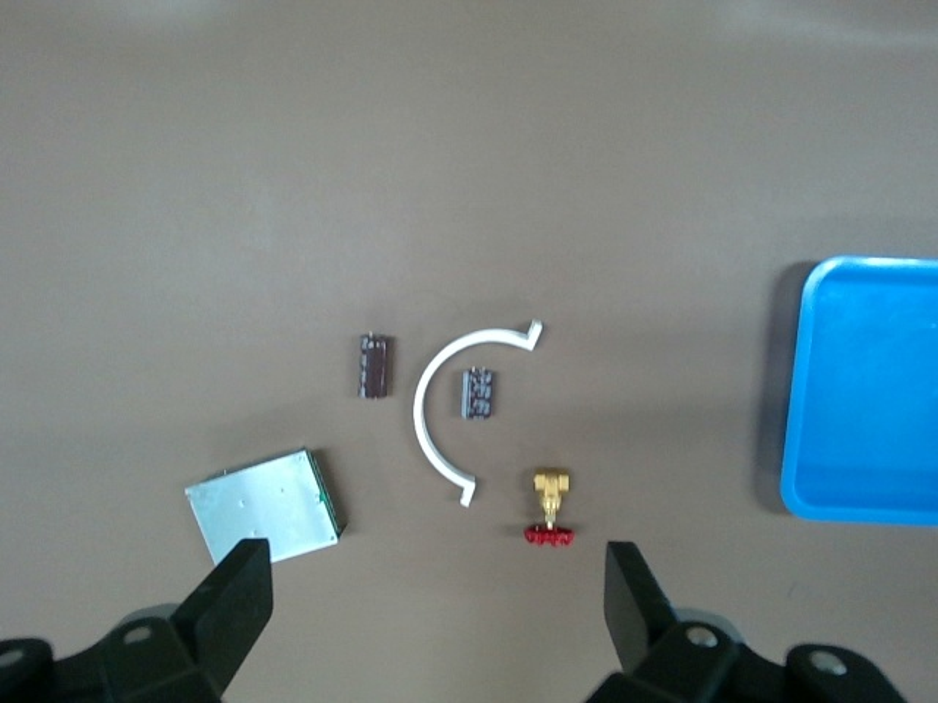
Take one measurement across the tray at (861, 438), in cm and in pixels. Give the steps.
True size ≈ 26.3 cm
Edges: (859, 257), (859, 520)
Size in pixels = 520 − 257 = 263 px
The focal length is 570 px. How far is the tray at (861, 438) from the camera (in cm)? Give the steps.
Depth = focal length × true size ÷ size in pixels = 570 × 26.3 ÷ 263 = 57.0 cm
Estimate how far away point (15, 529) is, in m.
0.607
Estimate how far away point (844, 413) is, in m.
0.583
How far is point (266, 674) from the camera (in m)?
0.625
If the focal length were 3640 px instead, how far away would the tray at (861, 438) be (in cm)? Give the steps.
Depth = focal length × true size ÷ size in pixels = 3640 × 26.3 ÷ 263 = 364.0 cm
